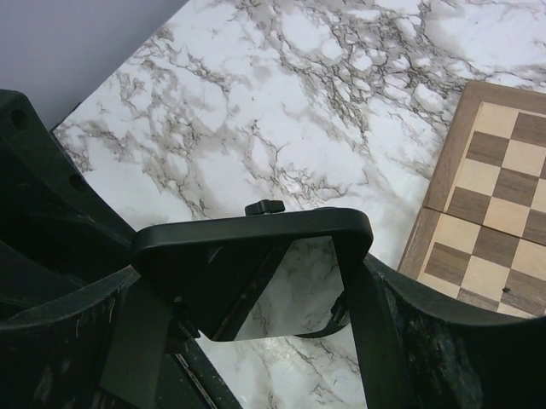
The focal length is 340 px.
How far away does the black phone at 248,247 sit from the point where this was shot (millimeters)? 97 millimeters
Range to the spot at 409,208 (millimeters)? 339 millimeters
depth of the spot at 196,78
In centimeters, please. 46.2 centimeters
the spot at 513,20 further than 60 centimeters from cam No
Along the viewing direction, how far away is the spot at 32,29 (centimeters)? 44.6 centimeters
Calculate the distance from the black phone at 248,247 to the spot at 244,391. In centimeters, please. 29.1 centimeters
